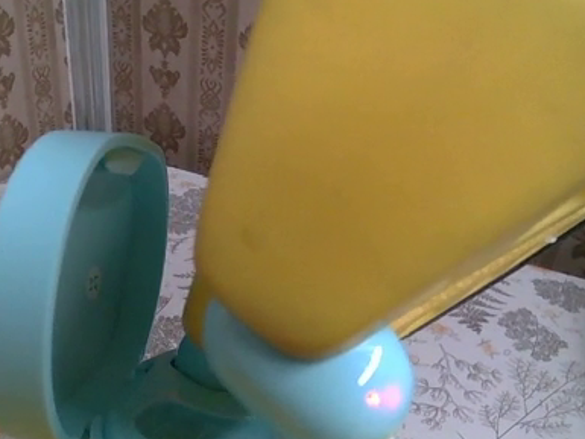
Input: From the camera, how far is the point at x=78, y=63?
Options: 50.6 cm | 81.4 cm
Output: 81.4 cm
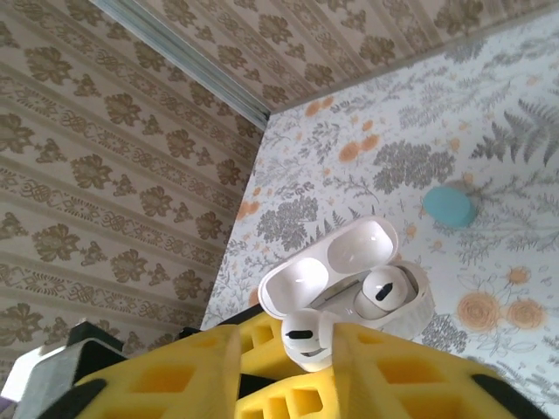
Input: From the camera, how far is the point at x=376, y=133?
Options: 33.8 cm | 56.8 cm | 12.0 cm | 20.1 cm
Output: 56.8 cm
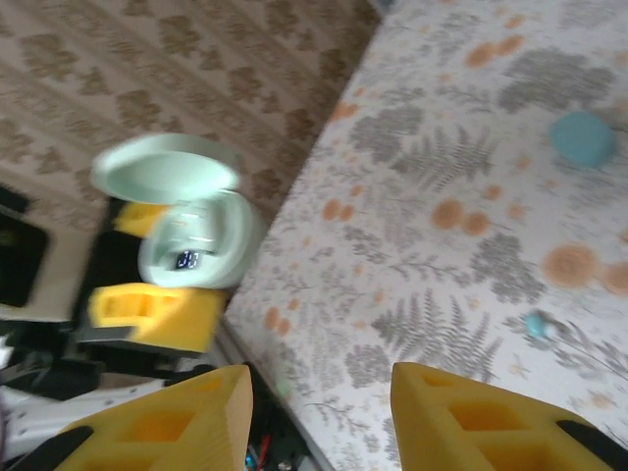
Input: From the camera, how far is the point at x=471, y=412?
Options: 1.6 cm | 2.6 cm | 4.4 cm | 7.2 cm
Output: 7.2 cm
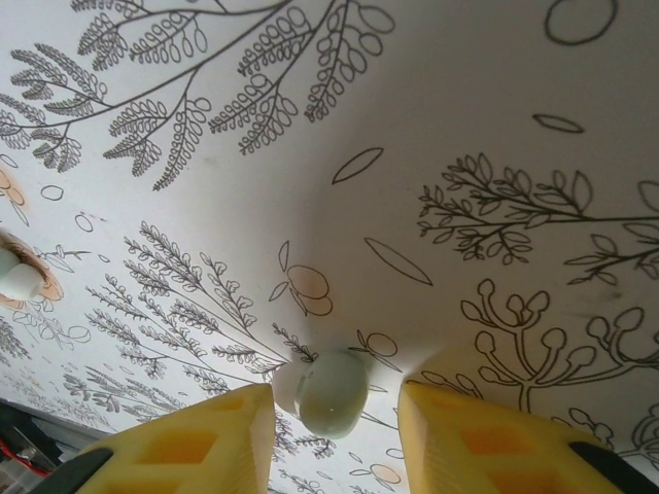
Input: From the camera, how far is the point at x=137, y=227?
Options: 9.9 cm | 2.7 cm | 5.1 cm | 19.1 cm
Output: 9.9 cm
